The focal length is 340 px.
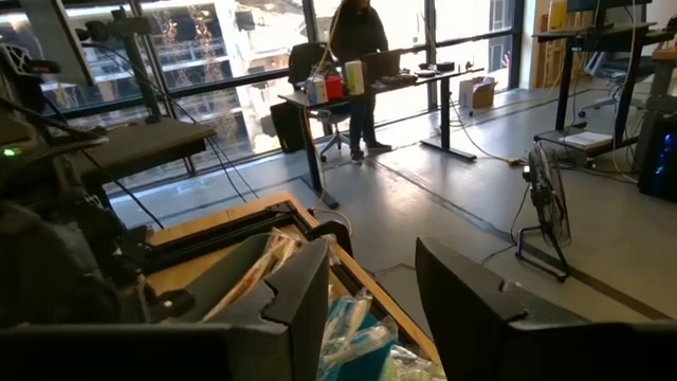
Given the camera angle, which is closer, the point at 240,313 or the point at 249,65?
the point at 240,313

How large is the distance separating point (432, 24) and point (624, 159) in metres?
2.663

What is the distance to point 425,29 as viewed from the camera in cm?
423.4

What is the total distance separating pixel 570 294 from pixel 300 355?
186.5 centimetres

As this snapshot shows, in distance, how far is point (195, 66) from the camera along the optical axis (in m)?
3.306

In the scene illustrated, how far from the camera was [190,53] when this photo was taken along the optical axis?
10.695 ft

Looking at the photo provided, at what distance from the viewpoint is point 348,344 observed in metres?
0.331

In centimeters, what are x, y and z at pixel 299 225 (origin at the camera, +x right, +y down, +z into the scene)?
(-9.6, 7.6, 72.6)

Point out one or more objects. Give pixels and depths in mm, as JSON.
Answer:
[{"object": "person", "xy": [360, 43], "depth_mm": 2692}]

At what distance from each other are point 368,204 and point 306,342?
2542 millimetres

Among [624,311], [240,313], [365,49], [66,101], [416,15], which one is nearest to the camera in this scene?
[240,313]

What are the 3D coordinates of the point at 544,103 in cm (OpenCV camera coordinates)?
(256.8, -111.9, 437.9)

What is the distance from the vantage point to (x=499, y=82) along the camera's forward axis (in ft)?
16.674

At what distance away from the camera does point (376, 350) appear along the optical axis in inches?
13.52

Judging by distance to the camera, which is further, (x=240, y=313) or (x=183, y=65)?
(x=183, y=65)

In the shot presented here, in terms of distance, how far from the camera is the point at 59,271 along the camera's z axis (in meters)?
0.231

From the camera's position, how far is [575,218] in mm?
2080

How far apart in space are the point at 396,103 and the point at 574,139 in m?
2.075
